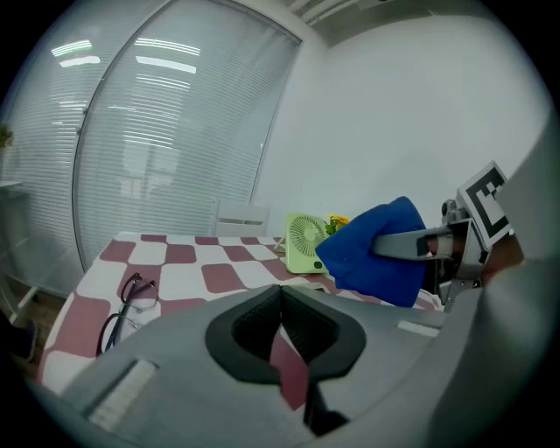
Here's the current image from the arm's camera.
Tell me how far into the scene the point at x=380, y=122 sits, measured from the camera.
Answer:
About 454 millimetres
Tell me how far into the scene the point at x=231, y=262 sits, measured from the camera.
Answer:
About 279 millimetres
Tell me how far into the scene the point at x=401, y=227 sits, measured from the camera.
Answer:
About 124 millimetres
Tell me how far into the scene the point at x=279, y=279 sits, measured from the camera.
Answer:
About 265 millimetres
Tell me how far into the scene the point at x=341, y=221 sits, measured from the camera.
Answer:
About 451 millimetres
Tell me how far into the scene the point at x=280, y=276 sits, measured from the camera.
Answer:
About 279 millimetres
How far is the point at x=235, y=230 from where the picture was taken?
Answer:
About 761 millimetres
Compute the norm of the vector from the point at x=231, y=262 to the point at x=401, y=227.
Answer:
About 308 millimetres
